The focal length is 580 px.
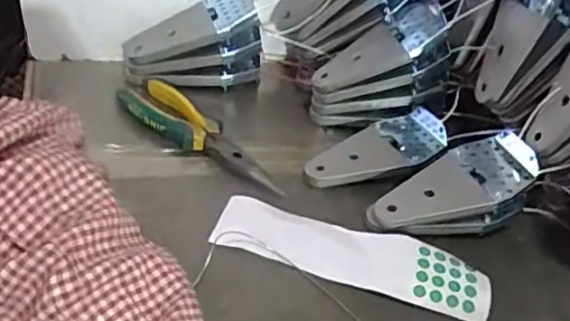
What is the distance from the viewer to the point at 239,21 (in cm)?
57.9

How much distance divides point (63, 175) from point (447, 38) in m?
0.433

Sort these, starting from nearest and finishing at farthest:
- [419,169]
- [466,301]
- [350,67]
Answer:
[466,301], [419,169], [350,67]

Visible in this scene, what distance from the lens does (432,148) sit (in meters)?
0.565

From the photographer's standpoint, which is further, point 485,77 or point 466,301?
point 485,77

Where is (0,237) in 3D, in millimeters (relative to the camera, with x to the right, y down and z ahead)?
(-107, 29, 218)

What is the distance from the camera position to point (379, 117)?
23.65 inches

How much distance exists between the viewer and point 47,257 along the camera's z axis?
0.690ft

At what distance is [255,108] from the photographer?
62.8cm

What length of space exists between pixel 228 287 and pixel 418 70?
0.973ft

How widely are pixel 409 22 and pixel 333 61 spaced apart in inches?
3.35

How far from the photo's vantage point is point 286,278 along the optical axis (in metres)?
0.442

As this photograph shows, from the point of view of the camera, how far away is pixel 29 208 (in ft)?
0.728

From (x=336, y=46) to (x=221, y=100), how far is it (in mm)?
135

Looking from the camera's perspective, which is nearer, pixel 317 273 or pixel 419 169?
pixel 317 273

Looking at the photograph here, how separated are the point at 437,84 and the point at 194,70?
25.1 cm

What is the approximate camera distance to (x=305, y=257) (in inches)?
17.86

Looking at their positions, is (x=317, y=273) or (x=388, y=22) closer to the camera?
(x=317, y=273)

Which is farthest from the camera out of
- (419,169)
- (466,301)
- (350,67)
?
(350,67)

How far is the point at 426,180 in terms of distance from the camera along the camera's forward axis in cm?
50.8

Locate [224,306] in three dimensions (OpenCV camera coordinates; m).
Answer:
(-0.044, 0.107, 0.417)

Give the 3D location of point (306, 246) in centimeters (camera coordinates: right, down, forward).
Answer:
(1.8, 6.9, 46.2)

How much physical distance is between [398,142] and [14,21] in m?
0.403
